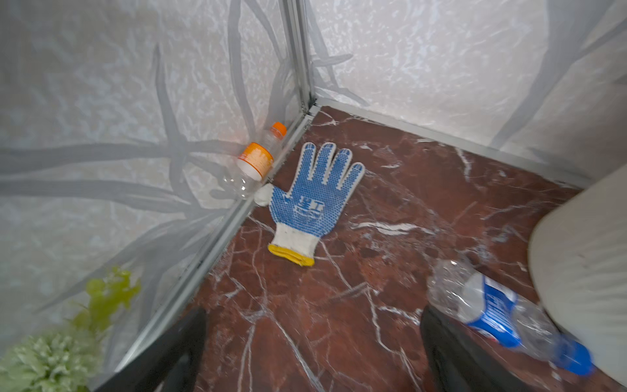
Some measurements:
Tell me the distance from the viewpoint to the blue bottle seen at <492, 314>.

0.237m

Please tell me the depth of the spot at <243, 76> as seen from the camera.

0.365m

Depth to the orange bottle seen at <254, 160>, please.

0.393m

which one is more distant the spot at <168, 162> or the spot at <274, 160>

the spot at <274, 160>

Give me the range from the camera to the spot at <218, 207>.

0.427m

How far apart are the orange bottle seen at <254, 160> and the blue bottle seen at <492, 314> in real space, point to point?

0.379m

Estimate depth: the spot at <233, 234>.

0.372m

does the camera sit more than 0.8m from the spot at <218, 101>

no

